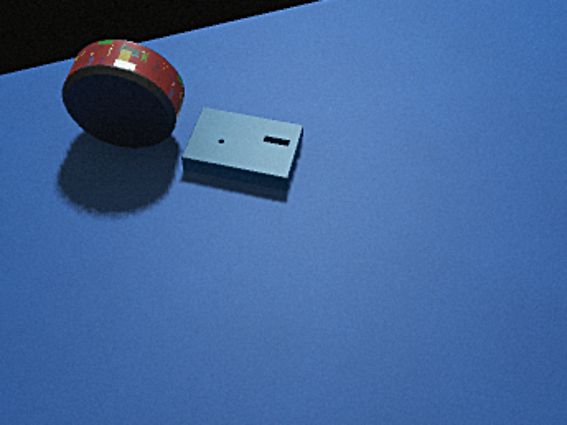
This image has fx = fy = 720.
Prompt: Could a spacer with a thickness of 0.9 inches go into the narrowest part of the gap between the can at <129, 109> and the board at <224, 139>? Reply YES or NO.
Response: NO

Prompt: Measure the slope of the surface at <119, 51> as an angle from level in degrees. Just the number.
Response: 4

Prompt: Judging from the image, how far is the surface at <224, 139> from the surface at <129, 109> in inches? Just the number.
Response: 2.9

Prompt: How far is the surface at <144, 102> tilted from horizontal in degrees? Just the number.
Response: 90

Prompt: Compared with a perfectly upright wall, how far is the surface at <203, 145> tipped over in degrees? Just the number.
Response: 90

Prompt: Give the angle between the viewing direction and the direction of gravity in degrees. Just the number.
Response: 35

